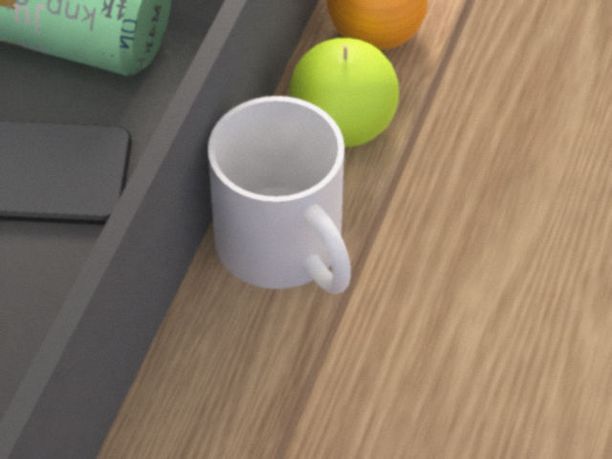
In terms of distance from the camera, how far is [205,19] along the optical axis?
1084mm

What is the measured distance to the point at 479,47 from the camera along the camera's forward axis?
2.221 meters

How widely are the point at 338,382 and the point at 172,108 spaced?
3.472 ft

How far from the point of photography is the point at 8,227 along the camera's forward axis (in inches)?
38.72

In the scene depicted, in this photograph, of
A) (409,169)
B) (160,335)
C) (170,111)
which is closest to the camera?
(170,111)

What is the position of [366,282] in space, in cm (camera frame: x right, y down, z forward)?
(7.2, 6.3, 199.3)

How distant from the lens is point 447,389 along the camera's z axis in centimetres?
190.5

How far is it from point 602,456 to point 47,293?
3.408 feet

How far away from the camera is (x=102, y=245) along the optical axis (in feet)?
2.726

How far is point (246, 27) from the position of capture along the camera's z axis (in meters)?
0.947

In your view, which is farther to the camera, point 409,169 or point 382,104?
point 409,169

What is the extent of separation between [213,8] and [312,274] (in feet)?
0.768

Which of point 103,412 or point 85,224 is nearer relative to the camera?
point 103,412

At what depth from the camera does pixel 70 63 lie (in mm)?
1061

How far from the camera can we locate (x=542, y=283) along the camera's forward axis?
199.3 cm

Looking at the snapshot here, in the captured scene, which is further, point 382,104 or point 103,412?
point 382,104

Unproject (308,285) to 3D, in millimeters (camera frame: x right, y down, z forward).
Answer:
(1, 32, 963)

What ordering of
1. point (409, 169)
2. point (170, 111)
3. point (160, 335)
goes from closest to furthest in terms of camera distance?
point (170, 111) → point (160, 335) → point (409, 169)

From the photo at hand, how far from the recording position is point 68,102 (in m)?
1.041

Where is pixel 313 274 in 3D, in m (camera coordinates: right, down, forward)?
(0.004, 0.025, 0.941)

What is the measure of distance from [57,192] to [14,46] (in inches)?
5.16

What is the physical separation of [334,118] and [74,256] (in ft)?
0.563

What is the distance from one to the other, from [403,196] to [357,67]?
1.092 m
